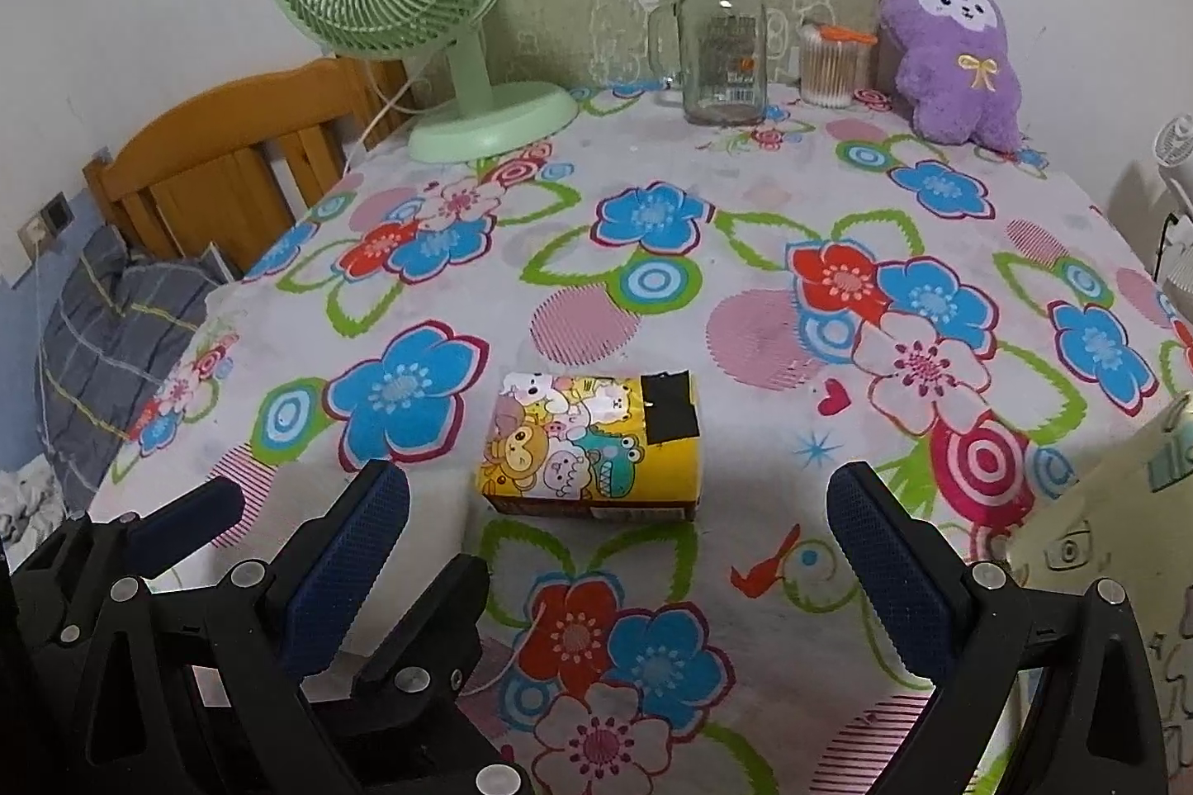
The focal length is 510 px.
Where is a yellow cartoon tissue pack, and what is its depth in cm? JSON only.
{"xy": [572, 447], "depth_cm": 16.3}
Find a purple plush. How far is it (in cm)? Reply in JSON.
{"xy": [958, 78], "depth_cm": 32.7}
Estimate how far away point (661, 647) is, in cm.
13.3
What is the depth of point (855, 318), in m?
0.223
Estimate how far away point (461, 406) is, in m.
0.213
